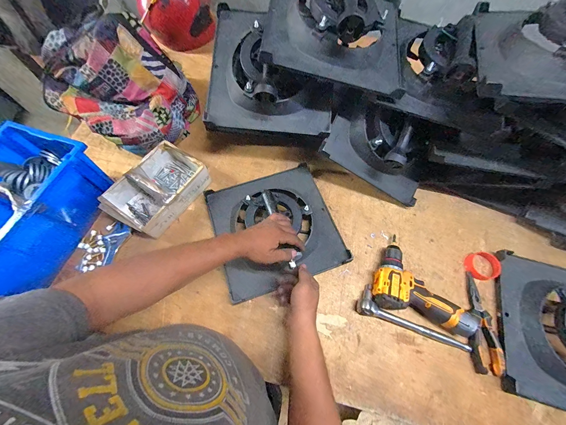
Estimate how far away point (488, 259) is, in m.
0.569
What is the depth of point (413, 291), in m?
0.522
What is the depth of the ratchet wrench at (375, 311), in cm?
53.0
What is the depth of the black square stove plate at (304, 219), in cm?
59.2
